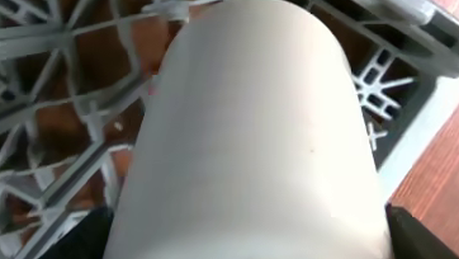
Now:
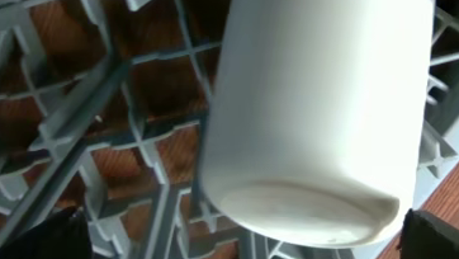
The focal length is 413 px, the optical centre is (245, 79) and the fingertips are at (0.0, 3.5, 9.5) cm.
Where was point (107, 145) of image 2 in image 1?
[124, 147]
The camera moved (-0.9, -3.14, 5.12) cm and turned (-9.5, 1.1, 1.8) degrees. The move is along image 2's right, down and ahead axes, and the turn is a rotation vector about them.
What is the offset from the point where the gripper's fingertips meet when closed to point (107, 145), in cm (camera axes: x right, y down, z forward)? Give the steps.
In image 1: (124, 147)
Lens distortion: small
Corrected for the turn = (124, 147) rotated by (9.5, -1.1, -1.8) degrees = (118, 82)
Parallax in y = 82 − 145 = -63 px
Pixels from centre = 82 − 79 = 3 px
Depth = (focal length × move down − pixels from centre × move ahead) / parallax = (413 × (-3.14) − 3 × 5.12) / (-63) = (-1296.82 − 15.36) / (-63) = -1312.18 / (-63) = 20.8 cm
Right of the camera = (x − centre x) × depth / focal length = (107 − 245) × 20.8 / 413 = -7.0 cm
Down from the camera = (y − centre y) × depth / focal length = (145 − 79) × 20.8 / 413 = 3.3 cm
From the fingertips = (right, down, depth) − fingertips = (-7.0, 3.3, 20.8) − (0.0, 3.5, 9.5) = (-7.0, -0.2, 11.3) cm
Between the fingers? no
